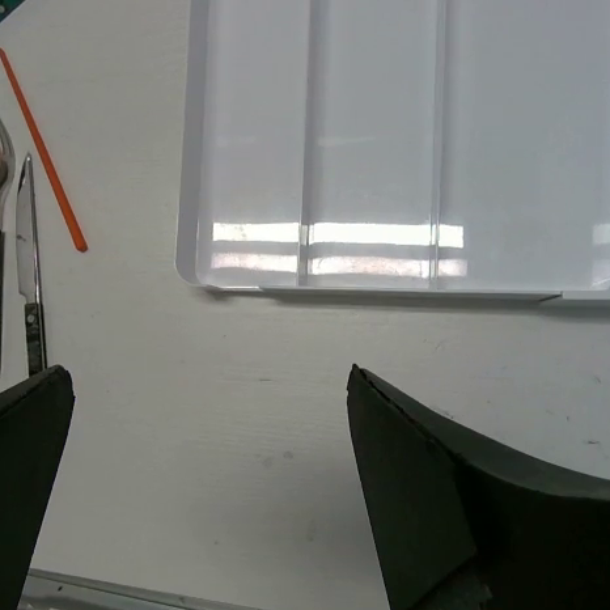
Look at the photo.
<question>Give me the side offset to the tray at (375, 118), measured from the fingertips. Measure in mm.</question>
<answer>right by 99</answer>
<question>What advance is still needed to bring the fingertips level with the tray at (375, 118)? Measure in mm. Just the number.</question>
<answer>234</answer>
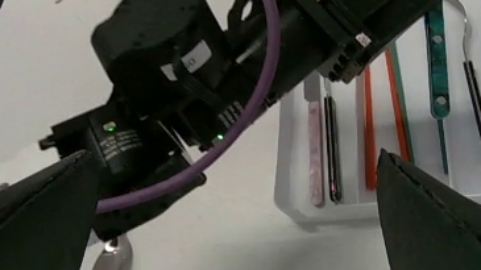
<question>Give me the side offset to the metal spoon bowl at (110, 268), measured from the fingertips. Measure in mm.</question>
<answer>left by 152</answer>
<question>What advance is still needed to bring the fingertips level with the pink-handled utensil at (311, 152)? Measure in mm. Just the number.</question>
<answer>219</answer>
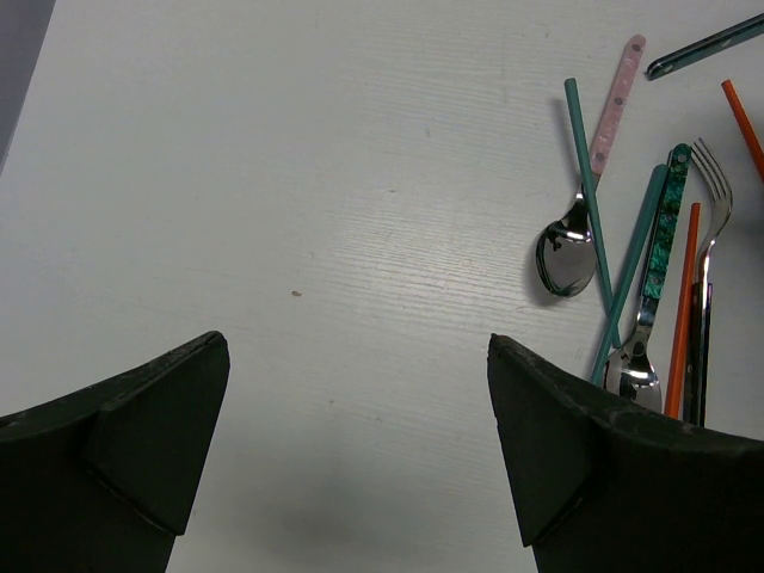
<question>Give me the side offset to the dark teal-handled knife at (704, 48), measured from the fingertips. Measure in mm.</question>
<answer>right by 244</answer>
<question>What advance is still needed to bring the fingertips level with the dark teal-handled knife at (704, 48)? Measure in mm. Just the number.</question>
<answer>269</answer>
